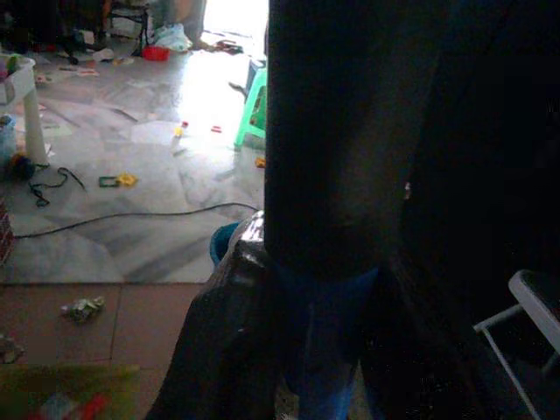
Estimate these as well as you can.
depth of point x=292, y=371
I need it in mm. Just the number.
81
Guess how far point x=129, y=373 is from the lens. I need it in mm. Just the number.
848
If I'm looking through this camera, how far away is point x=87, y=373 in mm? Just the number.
820
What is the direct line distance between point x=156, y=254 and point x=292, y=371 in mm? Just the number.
1159
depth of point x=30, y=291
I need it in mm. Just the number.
952
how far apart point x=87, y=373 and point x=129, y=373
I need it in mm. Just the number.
91
